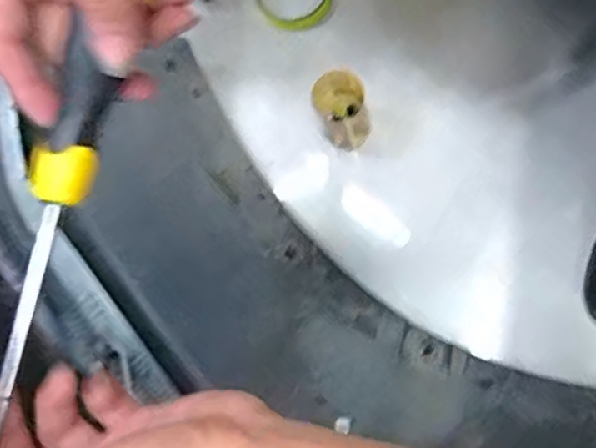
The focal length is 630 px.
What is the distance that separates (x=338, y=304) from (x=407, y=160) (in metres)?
0.163

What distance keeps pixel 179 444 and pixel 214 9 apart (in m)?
0.545

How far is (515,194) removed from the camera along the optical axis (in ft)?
2.032

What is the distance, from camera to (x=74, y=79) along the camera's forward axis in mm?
290

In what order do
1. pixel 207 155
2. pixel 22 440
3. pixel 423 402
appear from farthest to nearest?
pixel 207 155 → pixel 423 402 → pixel 22 440

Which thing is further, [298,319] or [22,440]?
[298,319]

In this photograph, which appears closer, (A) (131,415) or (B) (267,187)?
(A) (131,415)

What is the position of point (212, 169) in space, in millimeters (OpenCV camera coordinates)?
(-86, -56, 648)

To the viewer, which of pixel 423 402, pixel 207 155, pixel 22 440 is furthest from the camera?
pixel 207 155

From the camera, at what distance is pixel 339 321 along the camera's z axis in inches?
24.27

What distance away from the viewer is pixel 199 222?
634mm

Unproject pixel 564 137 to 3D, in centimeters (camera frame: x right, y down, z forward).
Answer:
(27.5, -8.9, 62.0)

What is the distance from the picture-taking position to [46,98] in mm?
294

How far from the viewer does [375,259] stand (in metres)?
0.618

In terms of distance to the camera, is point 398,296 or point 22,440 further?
point 398,296

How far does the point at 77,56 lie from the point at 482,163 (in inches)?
17.61

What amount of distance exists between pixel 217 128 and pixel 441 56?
25.2cm

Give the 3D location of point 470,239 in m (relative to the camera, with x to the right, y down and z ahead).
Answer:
(0.172, 0.016, 0.615)

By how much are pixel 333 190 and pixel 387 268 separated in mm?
97

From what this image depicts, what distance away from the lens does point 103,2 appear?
0.261m

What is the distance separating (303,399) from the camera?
0.617 metres

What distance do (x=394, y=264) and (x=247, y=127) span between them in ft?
0.693

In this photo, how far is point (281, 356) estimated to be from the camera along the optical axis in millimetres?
623
